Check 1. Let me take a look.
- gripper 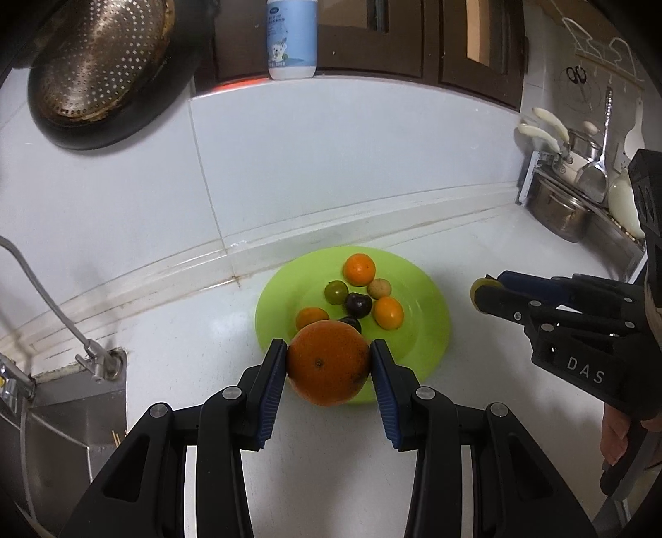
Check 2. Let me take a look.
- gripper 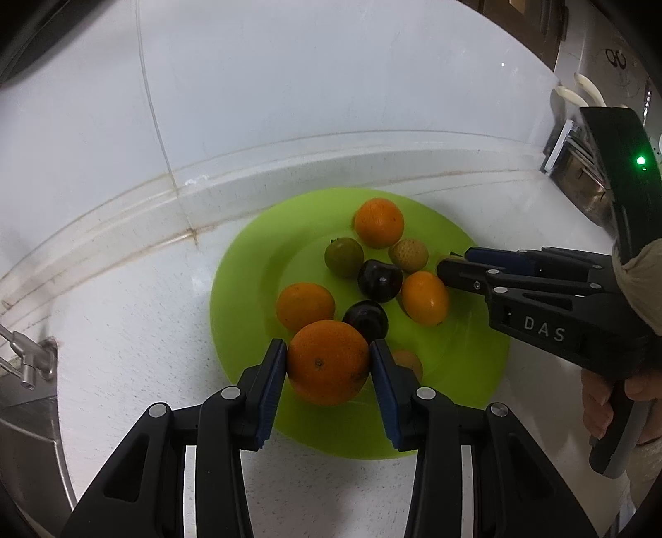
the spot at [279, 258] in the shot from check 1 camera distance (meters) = 0.35
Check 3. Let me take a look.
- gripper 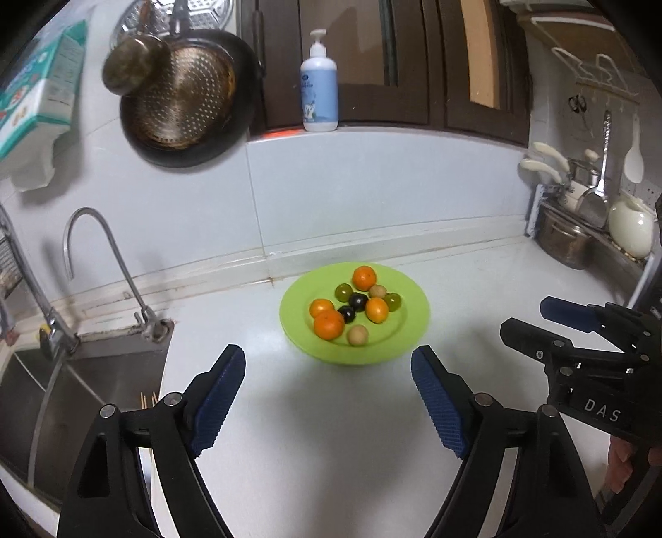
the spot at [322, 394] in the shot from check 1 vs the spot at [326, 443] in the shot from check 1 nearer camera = spot at [322, 394] in the shot from check 1
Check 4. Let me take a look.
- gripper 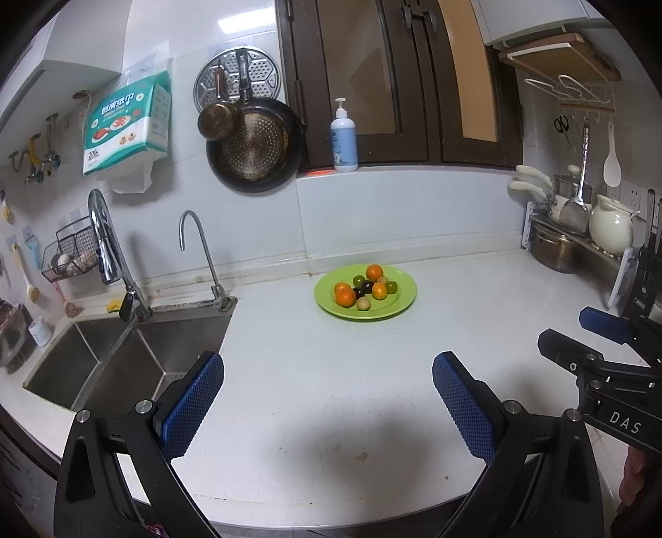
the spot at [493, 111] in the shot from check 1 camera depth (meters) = 0.33
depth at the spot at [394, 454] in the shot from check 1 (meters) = 0.18
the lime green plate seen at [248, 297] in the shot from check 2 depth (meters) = 0.16
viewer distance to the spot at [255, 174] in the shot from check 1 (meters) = 0.27
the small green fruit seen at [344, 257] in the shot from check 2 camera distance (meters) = 0.17
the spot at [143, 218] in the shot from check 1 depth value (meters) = 0.24
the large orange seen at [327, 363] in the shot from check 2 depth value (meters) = 0.10
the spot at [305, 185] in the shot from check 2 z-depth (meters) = 0.23
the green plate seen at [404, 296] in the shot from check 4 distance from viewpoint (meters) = 0.50
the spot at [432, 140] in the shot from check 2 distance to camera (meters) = 0.26
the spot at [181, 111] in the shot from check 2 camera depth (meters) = 0.14
